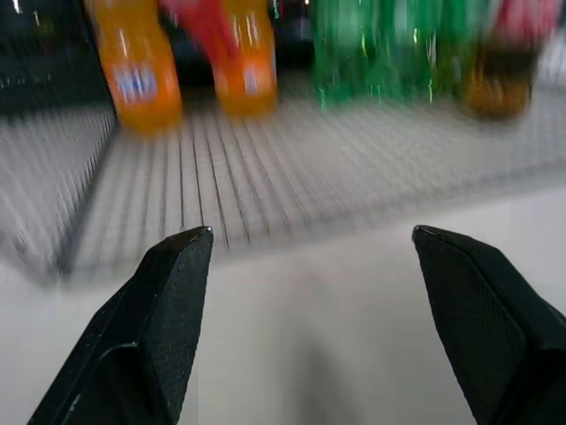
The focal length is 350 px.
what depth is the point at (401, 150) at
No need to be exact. I'd say 262 millimetres.
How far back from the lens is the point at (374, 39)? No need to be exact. Roughly 318 millimetres from the viewpoint.
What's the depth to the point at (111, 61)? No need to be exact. Roughly 287 millimetres.
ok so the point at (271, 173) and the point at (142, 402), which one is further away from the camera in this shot The point at (271, 173), I'd say.
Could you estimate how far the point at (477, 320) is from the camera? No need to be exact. Somewhere near 70 millimetres.
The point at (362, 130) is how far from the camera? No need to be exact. The camera is 297 millimetres from the point at (362, 130).
